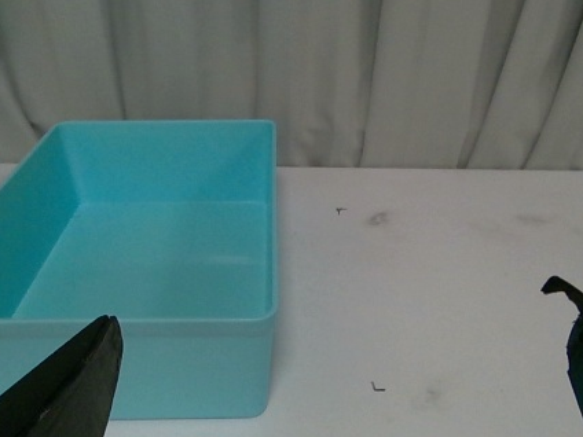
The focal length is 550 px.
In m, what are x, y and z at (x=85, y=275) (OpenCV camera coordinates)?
(-0.192, 0.053, 0.510)

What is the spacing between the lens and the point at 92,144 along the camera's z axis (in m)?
0.58

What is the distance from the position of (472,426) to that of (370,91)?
0.37m

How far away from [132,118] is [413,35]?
32.9cm

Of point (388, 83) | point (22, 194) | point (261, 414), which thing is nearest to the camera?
point (261, 414)

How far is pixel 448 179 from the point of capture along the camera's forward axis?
2.320 ft

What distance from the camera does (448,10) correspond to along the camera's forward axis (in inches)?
22.35

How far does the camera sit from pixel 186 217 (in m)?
0.60

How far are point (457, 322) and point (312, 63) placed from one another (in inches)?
12.20

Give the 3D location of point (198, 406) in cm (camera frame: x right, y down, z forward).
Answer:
(-6.5, 13.0, 38.3)

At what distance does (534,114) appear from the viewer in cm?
64.3

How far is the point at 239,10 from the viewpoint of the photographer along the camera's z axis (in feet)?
1.87

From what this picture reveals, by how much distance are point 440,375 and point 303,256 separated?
0.602 ft

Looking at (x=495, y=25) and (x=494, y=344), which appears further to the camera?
(x=495, y=25)

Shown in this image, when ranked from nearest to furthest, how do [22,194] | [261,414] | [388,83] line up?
1. [261,414]
2. [22,194]
3. [388,83]

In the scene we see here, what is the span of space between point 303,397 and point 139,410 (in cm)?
11.7

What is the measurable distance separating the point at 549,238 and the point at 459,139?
0.488 feet

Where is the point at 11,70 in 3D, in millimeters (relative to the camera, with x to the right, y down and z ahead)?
(-314, -166, 604)

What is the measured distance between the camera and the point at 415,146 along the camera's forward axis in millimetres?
649

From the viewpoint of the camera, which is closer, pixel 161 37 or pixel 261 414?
pixel 261 414

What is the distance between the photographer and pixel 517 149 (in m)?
0.66

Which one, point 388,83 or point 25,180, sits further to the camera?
point 388,83

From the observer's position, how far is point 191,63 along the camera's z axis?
599 millimetres
